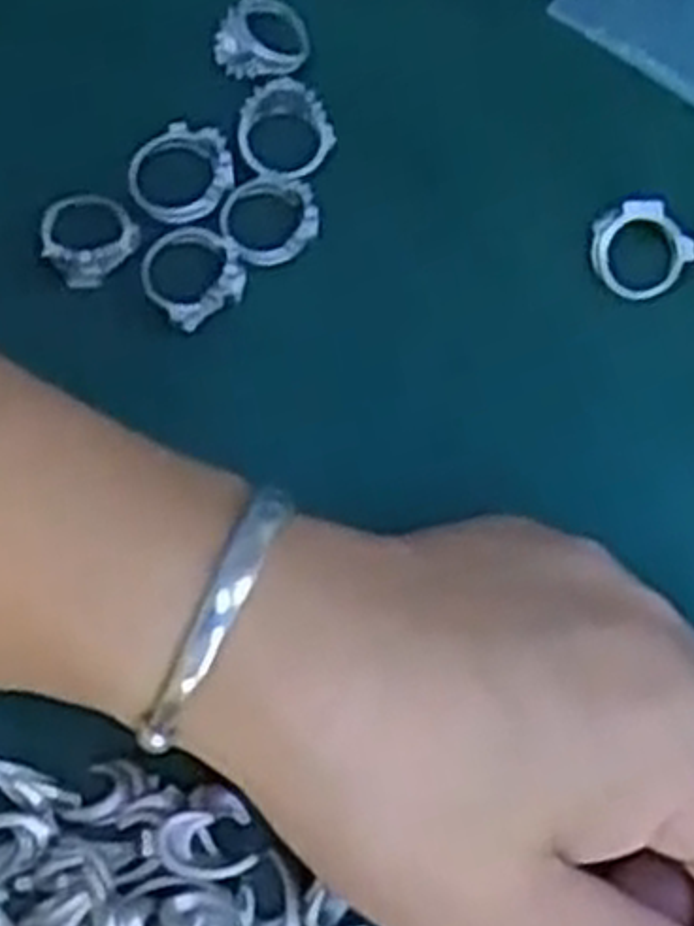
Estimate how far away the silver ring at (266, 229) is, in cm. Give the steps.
Edges: (218, 223), (319, 223)
Actual size ≈ 2.3 cm
Apparent size = 319 − 218 = 101 px
Focal length ≈ 1460 px
Depth = focal length × actual size / apparent size = 1460 × 2.3 / 101 = 33.2 cm
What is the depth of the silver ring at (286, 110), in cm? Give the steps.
Edges: (287, 78), (287, 180)
Actual size ≈ 2.4 cm
Apparent size = 180 − 78 = 102 px
Depth = focal length × actual size / apparent size = 1460 × 2.4 / 102 = 34.4 cm
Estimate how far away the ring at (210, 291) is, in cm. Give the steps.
Edges: (159, 234), (214, 316)
Actual size ≈ 2.2 cm
Apparent size = √((214 − 159)² + (316 − 234)²) = 99 px
Depth = focal length × actual size / apparent size = 1460 × 2.2 / 99 = 32.4 cm
